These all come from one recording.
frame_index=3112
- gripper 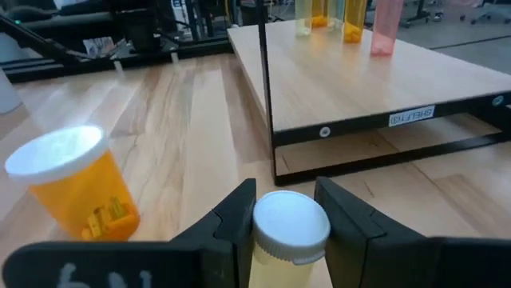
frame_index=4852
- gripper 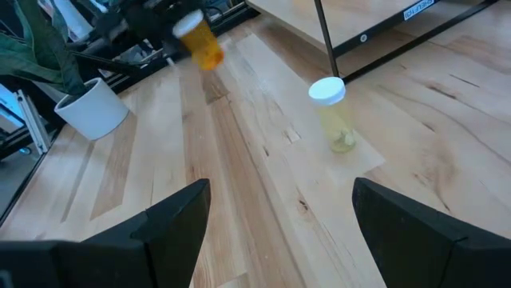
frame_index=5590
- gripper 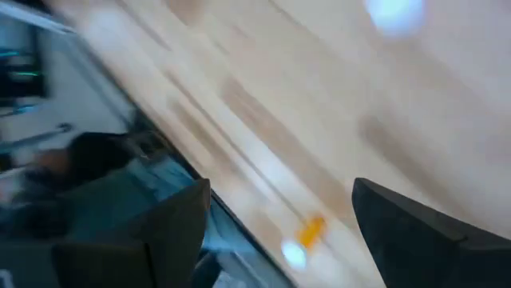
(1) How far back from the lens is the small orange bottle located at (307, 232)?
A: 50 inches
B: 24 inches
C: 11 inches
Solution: C
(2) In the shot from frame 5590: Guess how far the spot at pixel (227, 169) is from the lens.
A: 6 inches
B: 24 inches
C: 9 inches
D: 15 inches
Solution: D
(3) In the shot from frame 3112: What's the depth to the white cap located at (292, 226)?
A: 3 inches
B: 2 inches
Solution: A
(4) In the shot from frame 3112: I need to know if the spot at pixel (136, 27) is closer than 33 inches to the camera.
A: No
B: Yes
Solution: B
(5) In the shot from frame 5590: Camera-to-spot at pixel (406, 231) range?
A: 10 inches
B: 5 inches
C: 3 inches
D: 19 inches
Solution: C
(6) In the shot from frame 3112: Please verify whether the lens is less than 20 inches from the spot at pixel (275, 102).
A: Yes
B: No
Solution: A
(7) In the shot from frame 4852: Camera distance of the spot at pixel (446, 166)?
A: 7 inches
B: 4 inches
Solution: A
